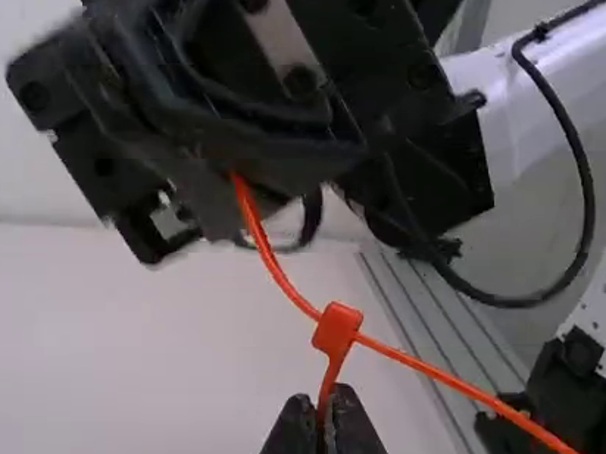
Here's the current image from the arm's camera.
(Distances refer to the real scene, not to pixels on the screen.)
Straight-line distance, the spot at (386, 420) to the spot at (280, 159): 55.8 cm.
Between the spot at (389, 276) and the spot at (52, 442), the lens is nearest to the spot at (52, 442).
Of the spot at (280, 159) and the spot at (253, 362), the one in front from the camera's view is the spot at (280, 159).
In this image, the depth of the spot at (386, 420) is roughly 62.5 cm.
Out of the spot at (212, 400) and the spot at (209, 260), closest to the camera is the spot at (212, 400).
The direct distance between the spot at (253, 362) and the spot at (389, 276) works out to 27.7 cm.
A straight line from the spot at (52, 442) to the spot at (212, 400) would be 15.7 cm long.
